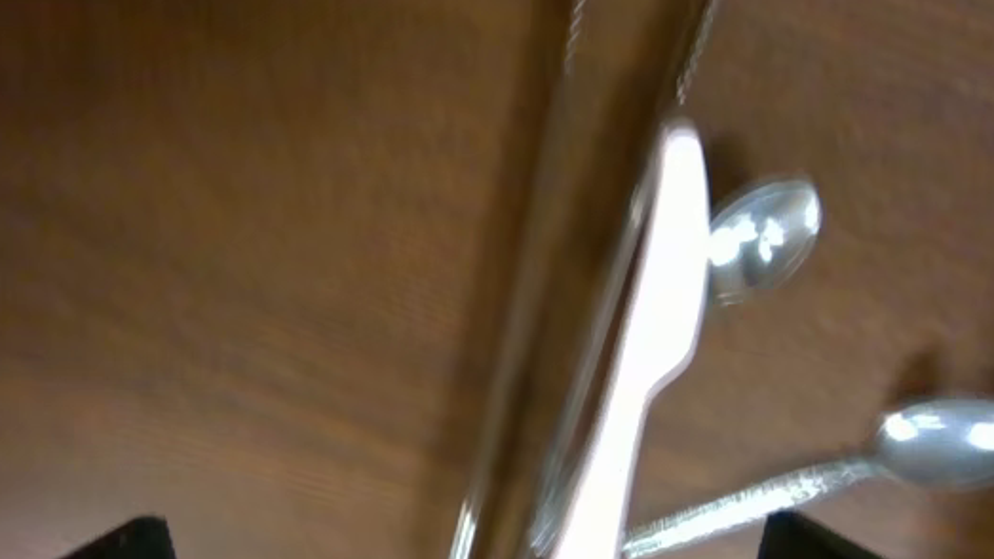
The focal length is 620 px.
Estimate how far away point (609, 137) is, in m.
0.199
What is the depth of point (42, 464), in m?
0.195
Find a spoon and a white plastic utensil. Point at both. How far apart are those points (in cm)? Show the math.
Spoon: pixel (766, 223), depth ≈ 18.3 cm
White plastic utensil: pixel (662, 320), depth ≈ 19.7 cm
Difference across the image ≈ 3.9 cm
Depth difference = 19.7 - 18.3 = 1.4 cm
Straight-line distance = √(difference across the image² + depth difference²) = √(3.9² + 1.4²) = 4.1 cm
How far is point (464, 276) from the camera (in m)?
0.199
